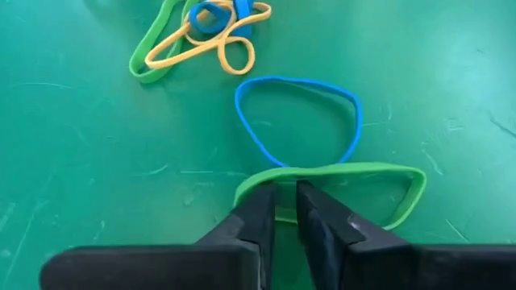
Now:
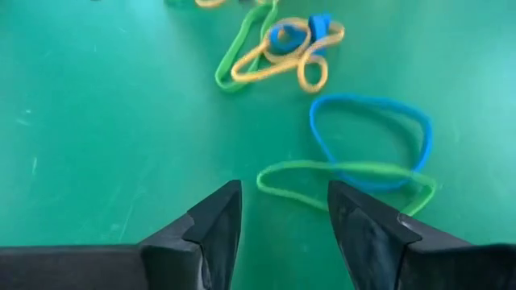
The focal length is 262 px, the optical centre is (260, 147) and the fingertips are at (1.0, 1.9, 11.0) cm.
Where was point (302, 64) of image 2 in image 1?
[222, 45]
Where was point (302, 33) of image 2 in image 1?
[227, 13]
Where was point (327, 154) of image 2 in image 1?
[258, 143]
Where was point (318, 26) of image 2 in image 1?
[240, 4]
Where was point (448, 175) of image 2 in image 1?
[383, 151]
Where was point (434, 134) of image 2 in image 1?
[365, 113]
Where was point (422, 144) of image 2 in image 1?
[355, 122]
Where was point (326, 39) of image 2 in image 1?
[249, 19]
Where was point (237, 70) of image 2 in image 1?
[153, 56]
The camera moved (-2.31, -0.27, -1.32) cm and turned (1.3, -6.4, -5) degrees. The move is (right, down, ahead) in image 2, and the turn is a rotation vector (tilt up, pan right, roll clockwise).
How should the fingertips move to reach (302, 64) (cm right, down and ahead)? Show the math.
Match in image 1: (222, 45)
Lens distortion: small
Corrected for the turn = (222, 45) rotated by (-1.3, 6.4, 5) degrees = (260, 51)
Parallax in x = 260 − 302 = -42 px
Pixels from centre = 260 − 260 = 0 px
Depth = (focal length × move right − pixels from centre × move ahead) / parallax = (262 × (-2.31) − 0 × (-1.32)) / (-42) = (-605.22 − 0) / (-42) = -605.22 / (-42) = 14.4 cm
Right of the camera = (x − centre x) × depth / focal length = (302 − 260) × 14.4 / 262 = 2.3 cm
Down from the camera = (y − centre y) × depth / focal length = (64 − 147) × 14.4 / 262 = -4.6 cm
From the fingertips = (right, down, depth) − fingertips = (2.3, -4.6, 14.4) − (1.0, 1.9, 11.0) = (1.3, -6.5, 3.4) cm
Between the fingers? no
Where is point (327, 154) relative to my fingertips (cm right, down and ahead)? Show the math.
Match in image 1: (258, 143)
Lens distortion: small
Corrected for the turn = (258, 143) rotated by (-1.3, 6.4, 5) degrees = (287, 150)
Parallax in x = 287 − 327 = -40 px
Pixels from centre = 287 − 260 = 27 px
Depth = (focal length × move right − pixels from centre × move ahead) / parallax = (262 × (-2.31) − 27 × (-1.32)) / (-40) = (-605.22 − (-35.64)) / (-40) = -569.58 / (-40) = 14.2 cm
Right of the camera = (x − centre x) × depth / focal length = (327 − 260) × 14.2 / 262 = 3.6 cm
Down from the camera = (y − centre y) × depth / focal length = (154 − 147) × 14.2 / 262 = 0.4 cm
From the fingertips = (right, down, depth) − fingertips = (3.6, 0.4, 14.2) − (1.0, 1.9, 11.0) = (2.6, -1.5, 3.2) cm
Between the fingers? no
